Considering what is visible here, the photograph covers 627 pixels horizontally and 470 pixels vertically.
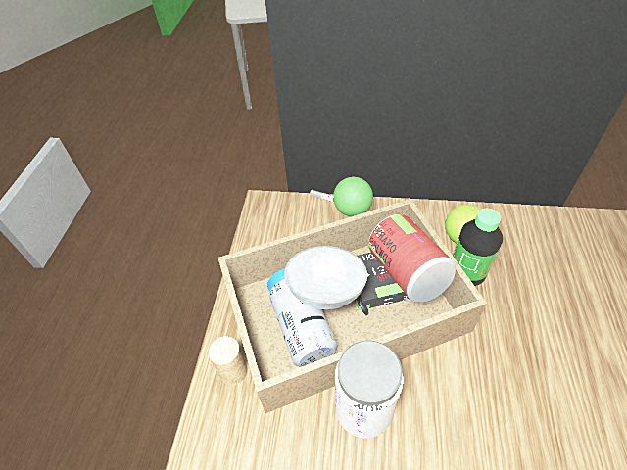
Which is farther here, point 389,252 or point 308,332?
point 389,252

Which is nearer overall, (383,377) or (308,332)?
(383,377)

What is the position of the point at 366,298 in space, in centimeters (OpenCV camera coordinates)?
(7.5, 8.9, 61.0)

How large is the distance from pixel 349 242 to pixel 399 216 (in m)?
0.103

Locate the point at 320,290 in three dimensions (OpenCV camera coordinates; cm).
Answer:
(1.0, 7.4, 58.5)

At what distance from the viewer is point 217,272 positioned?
5.285 ft

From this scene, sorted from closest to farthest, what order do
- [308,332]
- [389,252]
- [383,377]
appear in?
[383,377], [308,332], [389,252]

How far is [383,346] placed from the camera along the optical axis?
1.530 feet

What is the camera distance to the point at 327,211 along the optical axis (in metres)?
0.761

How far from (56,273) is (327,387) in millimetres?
1447

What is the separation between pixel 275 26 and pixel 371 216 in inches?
20.57

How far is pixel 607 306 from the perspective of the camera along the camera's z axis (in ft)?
2.022

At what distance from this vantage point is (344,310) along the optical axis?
62.9 centimetres

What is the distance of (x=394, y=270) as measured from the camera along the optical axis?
22.42 inches

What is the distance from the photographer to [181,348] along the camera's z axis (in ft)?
4.677

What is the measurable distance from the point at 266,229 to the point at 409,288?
28.6cm

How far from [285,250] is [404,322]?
19.8 centimetres

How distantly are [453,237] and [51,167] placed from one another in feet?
5.143

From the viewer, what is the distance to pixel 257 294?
2.147 feet

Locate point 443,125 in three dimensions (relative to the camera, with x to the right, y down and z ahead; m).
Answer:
(0.319, -0.267, 1.064)

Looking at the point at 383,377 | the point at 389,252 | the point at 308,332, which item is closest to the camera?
the point at 383,377

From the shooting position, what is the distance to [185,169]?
1982 millimetres
